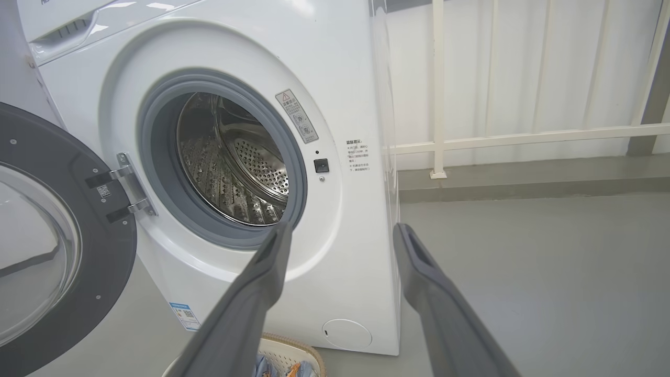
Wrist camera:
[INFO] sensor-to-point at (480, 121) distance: 40.2 in.
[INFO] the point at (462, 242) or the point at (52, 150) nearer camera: The point at (52, 150).
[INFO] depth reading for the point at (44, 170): 15.1 in.
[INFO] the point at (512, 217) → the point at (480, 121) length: 15.3 in.
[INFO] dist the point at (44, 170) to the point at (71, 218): 3.4 in.
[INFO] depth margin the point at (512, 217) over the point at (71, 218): 19.5 in.
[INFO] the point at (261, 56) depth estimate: 13.4 in.
